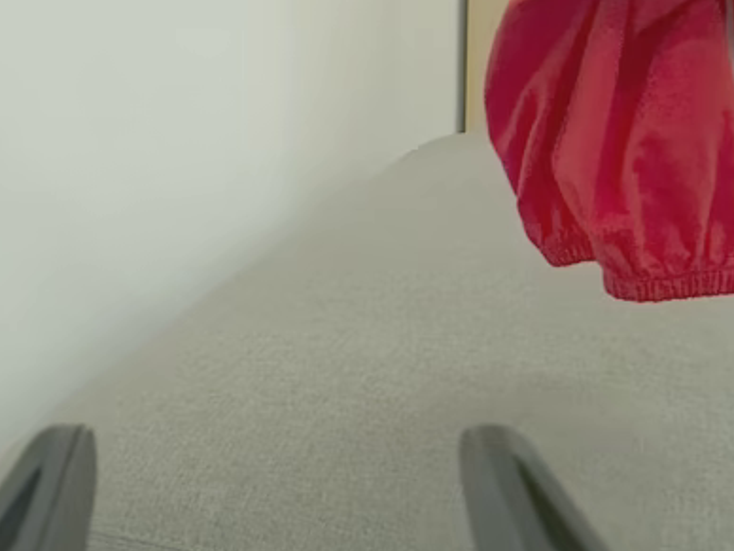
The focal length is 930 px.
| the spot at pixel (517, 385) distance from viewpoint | 59.2 cm |
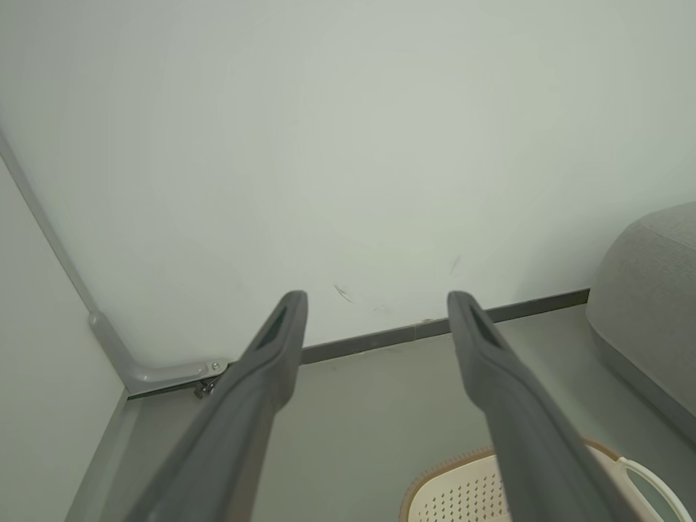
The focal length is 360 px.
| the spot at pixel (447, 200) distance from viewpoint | 75.4 cm |
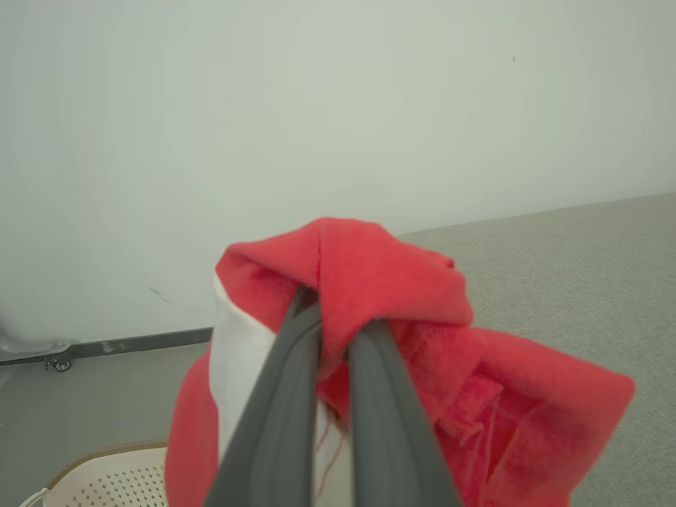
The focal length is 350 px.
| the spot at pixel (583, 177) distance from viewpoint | 79.5 cm |
